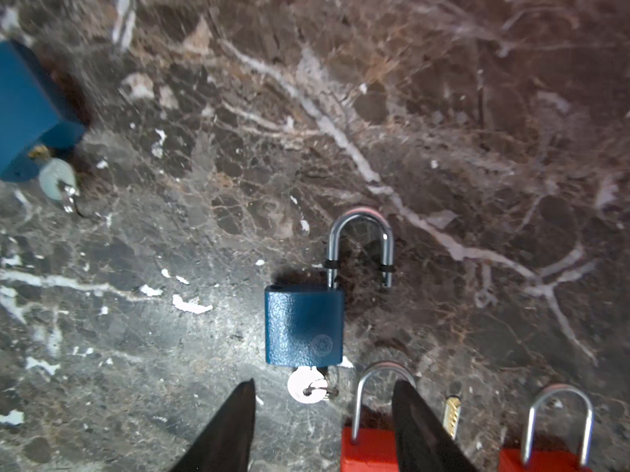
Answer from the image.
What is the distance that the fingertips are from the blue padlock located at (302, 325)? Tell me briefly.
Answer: The gap is 3.3 cm.
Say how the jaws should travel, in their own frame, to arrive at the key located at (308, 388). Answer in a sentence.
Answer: It's 0.6 cm to the left, 3.4 cm down and 2.7 cm forward in the gripper's frame.
